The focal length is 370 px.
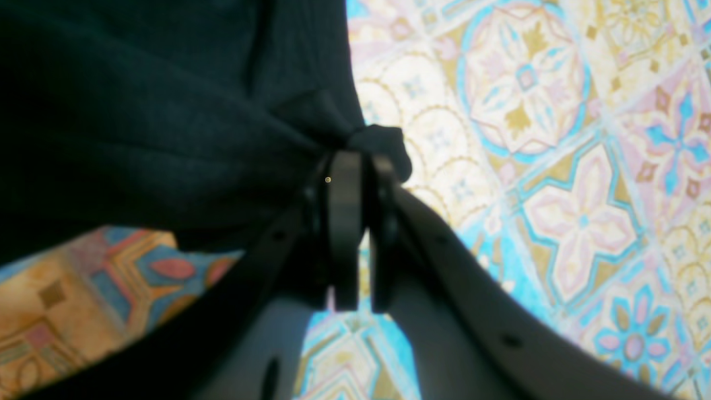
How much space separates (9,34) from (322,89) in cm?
10.2

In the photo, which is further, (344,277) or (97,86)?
(97,86)

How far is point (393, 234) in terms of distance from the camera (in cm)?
8.8

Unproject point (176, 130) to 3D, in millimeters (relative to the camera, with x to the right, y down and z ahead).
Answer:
(-66, -25, 135)

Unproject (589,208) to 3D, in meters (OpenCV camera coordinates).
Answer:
(0.133, 0.005, 0.210)

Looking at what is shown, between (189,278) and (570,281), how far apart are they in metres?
0.20

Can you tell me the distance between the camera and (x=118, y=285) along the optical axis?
139mm

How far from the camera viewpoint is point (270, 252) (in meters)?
0.08

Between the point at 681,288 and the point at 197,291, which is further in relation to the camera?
the point at 681,288

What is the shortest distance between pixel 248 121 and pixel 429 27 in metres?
0.10

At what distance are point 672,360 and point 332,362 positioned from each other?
228 mm

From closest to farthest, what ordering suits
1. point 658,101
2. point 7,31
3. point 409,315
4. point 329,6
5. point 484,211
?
1. point 409,315
2. point 7,31
3. point 329,6
4. point 484,211
5. point 658,101

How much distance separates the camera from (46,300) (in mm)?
133

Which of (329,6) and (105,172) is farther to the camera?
(329,6)

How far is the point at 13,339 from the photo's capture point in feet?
0.43

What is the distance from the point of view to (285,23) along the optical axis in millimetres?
145

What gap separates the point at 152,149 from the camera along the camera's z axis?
133mm

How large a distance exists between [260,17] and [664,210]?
0.26 metres

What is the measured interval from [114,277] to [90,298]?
0.01 metres

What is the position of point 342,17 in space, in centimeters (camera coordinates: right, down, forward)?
(-0.6, -7.7, 15.6)

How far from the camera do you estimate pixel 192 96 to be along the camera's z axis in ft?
0.45

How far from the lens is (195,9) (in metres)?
0.14

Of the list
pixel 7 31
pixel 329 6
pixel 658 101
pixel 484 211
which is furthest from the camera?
pixel 658 101
